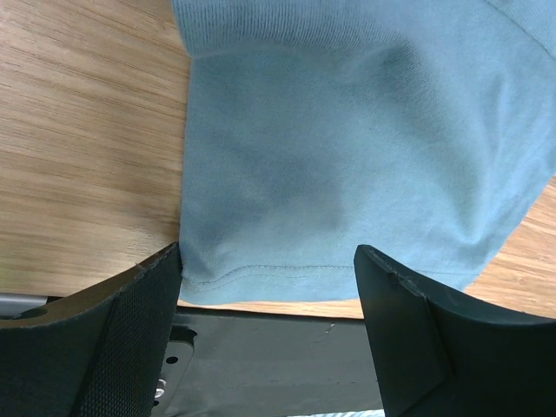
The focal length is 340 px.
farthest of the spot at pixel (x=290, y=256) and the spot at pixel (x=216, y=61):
The spot at pixel (x=290, y=256).
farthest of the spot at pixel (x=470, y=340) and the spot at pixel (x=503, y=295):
The spot at pixel (x=503, y=295).
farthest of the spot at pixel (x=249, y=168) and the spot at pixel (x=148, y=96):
The spot at pixel (x=249, y=168).
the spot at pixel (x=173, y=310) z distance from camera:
0.133 m.
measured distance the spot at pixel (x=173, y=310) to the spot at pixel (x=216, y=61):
0.093 m.
